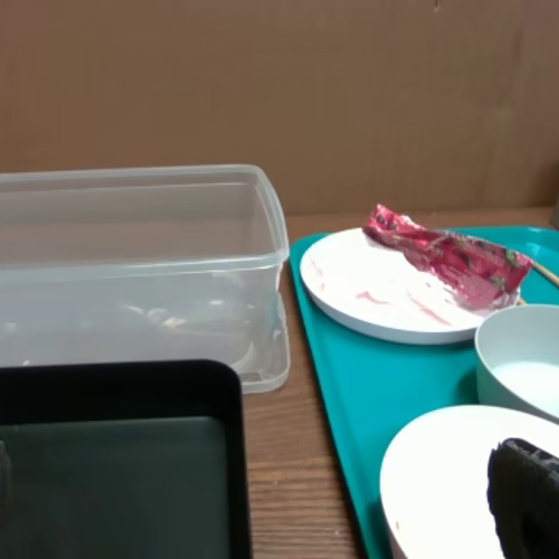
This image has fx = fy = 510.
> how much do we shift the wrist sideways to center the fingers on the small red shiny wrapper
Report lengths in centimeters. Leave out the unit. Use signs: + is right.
18.7
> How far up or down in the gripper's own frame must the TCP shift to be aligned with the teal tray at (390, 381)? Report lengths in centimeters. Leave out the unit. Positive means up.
-14.8
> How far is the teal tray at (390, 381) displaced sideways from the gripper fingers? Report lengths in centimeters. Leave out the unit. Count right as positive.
9.8
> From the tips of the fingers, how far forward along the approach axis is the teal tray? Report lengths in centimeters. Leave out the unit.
21.9
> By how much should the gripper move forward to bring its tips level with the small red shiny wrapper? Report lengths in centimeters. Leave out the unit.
29.8
